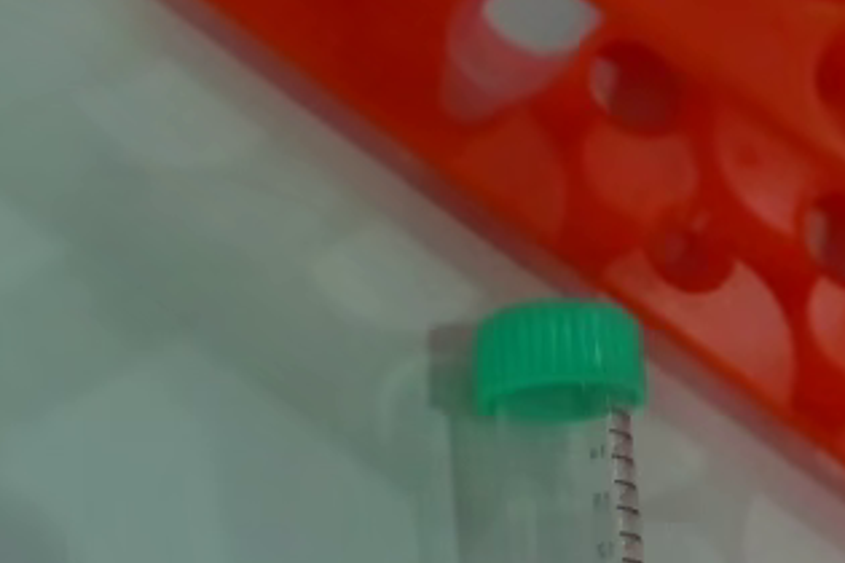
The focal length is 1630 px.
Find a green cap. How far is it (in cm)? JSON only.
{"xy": [553, 360], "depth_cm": 19.8}
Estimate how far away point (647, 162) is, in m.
0.22
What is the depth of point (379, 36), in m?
0.22
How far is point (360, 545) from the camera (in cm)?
20.2
